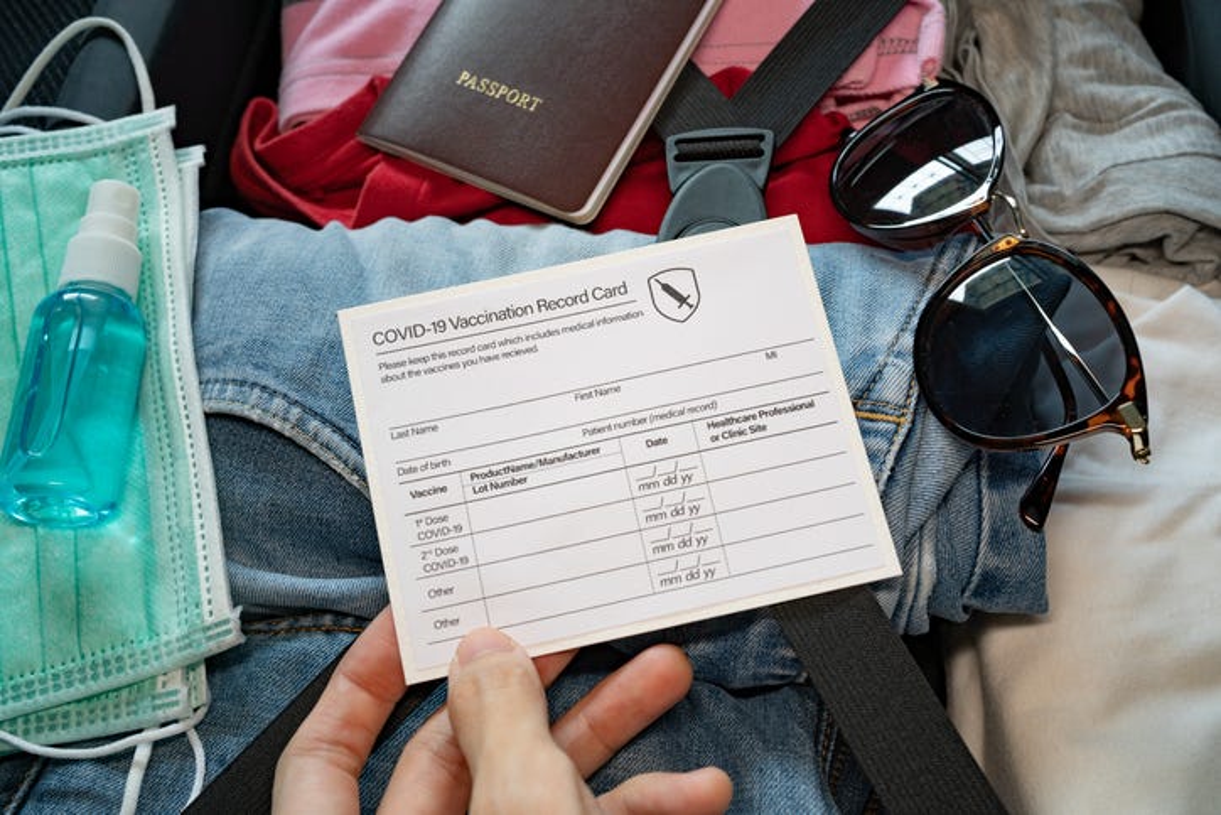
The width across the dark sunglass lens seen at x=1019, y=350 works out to 0.05 metres.
